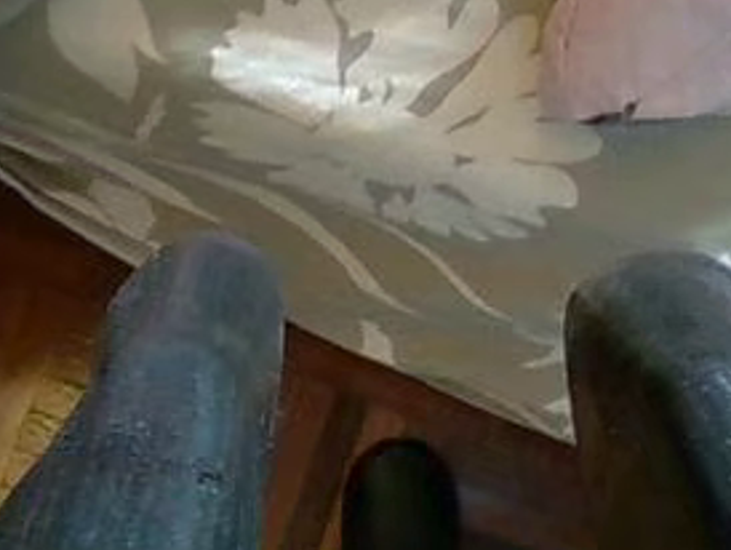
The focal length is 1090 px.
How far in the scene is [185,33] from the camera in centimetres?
27.2

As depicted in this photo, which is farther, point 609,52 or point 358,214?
point 358,214

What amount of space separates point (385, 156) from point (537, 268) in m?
0.051

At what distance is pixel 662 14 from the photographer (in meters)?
0.222

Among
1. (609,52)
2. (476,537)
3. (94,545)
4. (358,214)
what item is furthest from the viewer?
(476,537)

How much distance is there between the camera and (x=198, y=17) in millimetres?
270

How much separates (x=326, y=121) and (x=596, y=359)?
0.188 meters

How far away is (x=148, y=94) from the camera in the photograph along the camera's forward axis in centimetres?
28.3

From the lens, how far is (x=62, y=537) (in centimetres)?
6.0

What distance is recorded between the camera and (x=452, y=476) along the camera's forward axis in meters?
0.693

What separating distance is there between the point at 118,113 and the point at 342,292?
0.083 metres

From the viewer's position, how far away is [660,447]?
0.249 feet

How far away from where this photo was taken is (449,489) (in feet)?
2.248

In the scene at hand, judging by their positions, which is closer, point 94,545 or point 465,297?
point 94,545

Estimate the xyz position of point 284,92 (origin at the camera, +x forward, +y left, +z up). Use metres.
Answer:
(0.273, 0.020, 0.047)

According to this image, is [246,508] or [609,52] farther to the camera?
[609,52]

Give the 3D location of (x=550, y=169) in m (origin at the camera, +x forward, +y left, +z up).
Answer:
(0.264, -0.045, 0.026)

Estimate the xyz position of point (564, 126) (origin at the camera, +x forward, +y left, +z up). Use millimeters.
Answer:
(256, -47, 36)

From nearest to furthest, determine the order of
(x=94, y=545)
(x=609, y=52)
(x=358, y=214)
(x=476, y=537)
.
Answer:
(x=94, y=545), (x=609, y=52), (x=358, y=214), (x=476, y=537)

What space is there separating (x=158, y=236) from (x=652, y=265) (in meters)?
0.252

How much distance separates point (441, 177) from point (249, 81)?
0.179ft

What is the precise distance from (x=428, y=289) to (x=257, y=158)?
61 mm

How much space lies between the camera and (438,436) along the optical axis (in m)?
0.695
